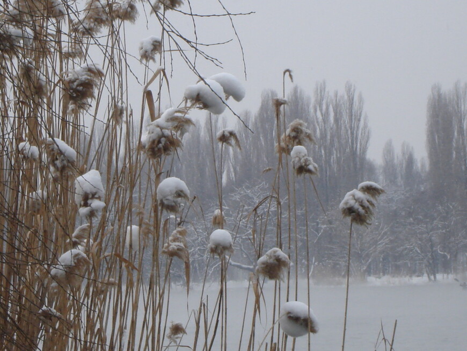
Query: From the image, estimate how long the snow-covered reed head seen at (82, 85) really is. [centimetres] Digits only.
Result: 18
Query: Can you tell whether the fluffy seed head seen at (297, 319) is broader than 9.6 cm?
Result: yes
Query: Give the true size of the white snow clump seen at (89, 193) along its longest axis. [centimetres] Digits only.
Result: 15
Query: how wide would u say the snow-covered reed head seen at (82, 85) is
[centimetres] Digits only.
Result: 11
